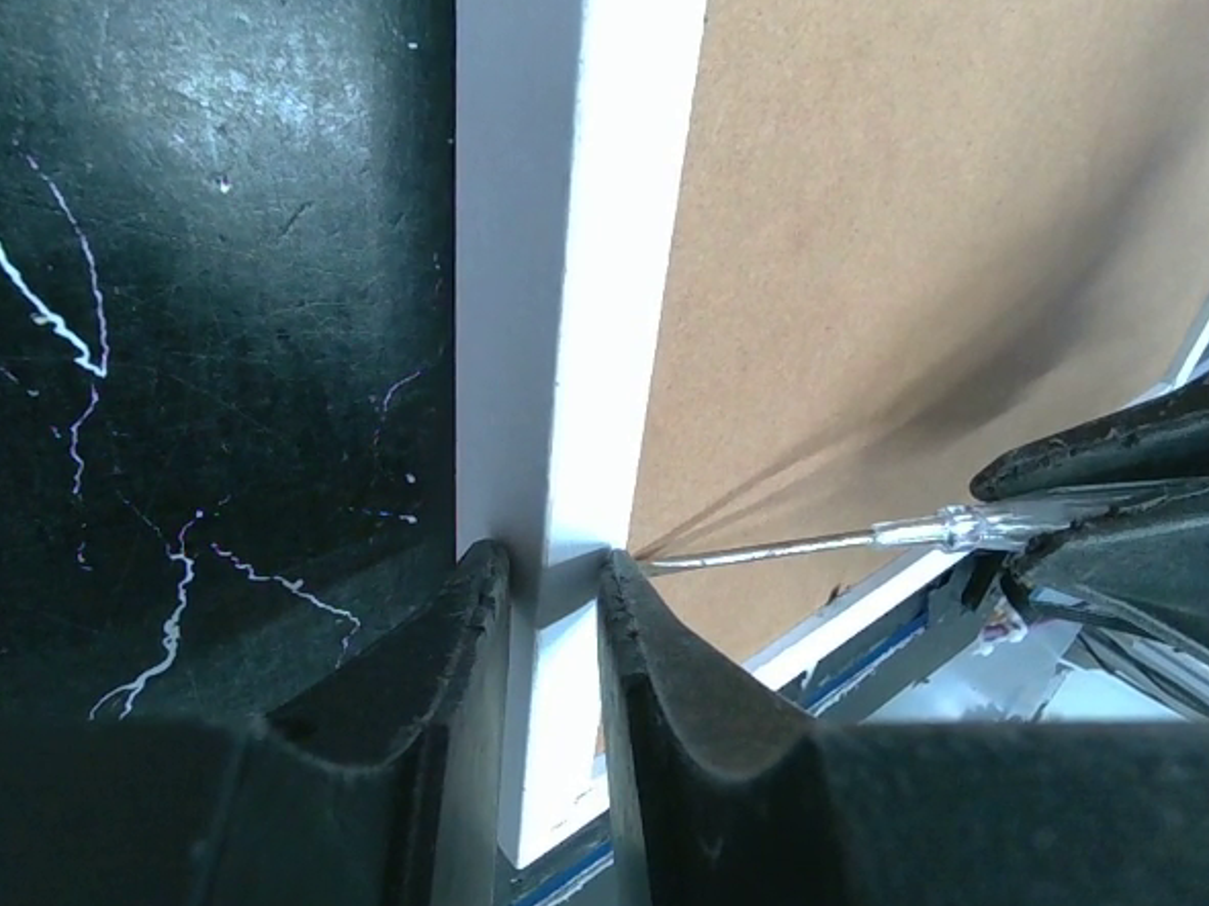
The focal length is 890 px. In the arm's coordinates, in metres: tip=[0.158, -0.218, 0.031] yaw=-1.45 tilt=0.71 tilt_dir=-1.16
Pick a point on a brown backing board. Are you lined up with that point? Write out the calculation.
Brown backing board: pixel (993, 125)
Going straight down, the gripper lands at: (551, 555)
Gap right in the image ≈ 0.103 m
Gap up in the image ≈ 0.051 m
Image right, in the arm's axes = (cos(yaw), sin(yaw)) = (cos(-1.45), sin(-1.45)) = (0.121, -0.993)
Image up, in the arm's axes = (-sin(yaw), cos(yaw)) = (0.993, 0.121)
Move = gap right × image right + gap up × image up = 0.103 × (0.121, -0.993) + 0.051 × (0.993, 0.121) = (0.063, -0.096) m
New position = tip + move = (0.158, -0.218) + (0.063, -0.096) = (0.221, -0.314) m
Distance to move = √(0.063² + (-0.096)²) = 0.115 m
Lined up (within 0.02 m)? 0.115 ≥ 0.02, so no
